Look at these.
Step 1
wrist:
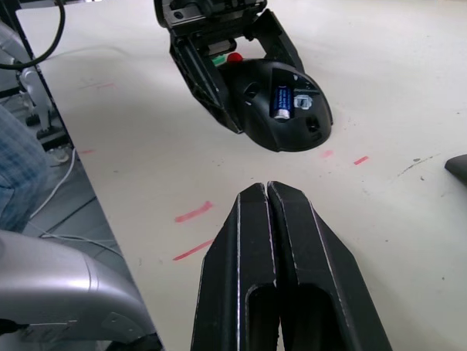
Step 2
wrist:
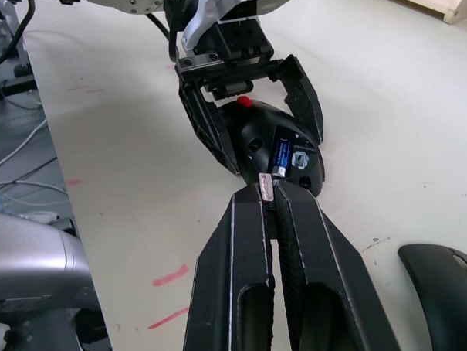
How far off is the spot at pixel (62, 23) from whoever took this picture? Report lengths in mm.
376 millimeters.
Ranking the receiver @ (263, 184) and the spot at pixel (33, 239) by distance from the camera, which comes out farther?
The spot at pixel (33, 239).
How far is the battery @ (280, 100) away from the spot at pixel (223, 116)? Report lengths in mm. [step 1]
43 millimeters.
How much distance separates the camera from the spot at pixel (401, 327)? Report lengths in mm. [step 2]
162 millimeters.
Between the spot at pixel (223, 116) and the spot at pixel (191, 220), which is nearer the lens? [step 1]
The spot at pixel (191, 220).
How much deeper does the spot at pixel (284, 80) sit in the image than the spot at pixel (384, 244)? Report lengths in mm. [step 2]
61 millimeters.
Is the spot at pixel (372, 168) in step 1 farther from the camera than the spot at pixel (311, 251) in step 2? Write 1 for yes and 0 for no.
1
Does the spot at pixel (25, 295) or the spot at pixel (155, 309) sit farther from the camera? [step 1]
The spot at pixel (25, 295).
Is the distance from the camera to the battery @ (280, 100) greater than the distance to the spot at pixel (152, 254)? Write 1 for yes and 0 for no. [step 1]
1
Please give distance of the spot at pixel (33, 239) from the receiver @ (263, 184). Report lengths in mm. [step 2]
378 millimeters.
